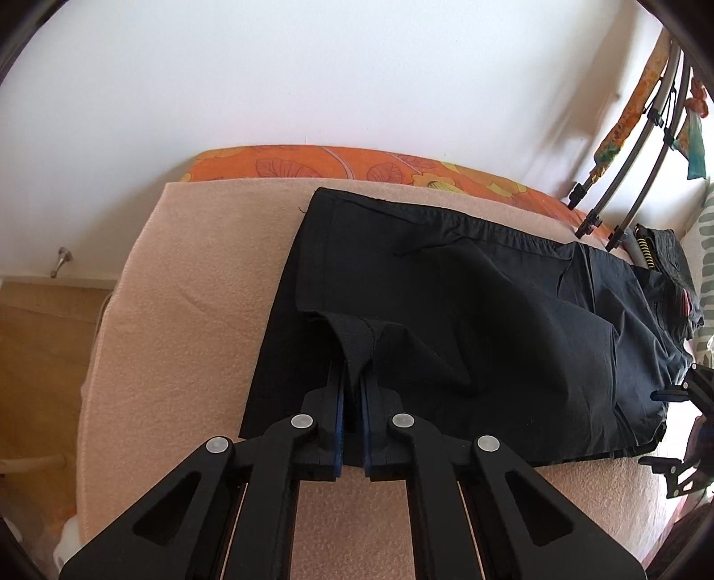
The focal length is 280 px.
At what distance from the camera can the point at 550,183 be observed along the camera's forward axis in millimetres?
354

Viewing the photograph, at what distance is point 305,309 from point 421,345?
79 mm

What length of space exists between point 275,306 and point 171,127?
12.31 inches

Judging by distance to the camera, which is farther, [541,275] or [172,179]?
[172,179]

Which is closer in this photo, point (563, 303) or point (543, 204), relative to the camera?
point (563, 303)

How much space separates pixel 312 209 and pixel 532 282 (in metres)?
0.227

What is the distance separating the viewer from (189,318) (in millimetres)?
175

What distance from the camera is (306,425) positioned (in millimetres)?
75

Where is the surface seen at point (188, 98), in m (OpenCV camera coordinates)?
(-0.206, -0.247, 0.232)

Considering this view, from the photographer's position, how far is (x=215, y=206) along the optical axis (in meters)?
0.239

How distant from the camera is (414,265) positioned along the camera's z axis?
220 mm

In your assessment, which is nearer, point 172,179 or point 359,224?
point 359,224

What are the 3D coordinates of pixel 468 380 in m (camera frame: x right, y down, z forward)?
(0.078, 0.058, 0.170)

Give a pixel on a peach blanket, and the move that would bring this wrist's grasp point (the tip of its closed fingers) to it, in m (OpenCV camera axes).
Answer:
(188,286), offset (-0.129, -0.042, 0.058)

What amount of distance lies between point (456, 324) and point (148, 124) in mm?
445

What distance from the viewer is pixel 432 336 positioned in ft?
0.609

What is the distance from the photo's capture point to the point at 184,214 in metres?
0.229

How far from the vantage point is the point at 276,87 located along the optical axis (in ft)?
0.806
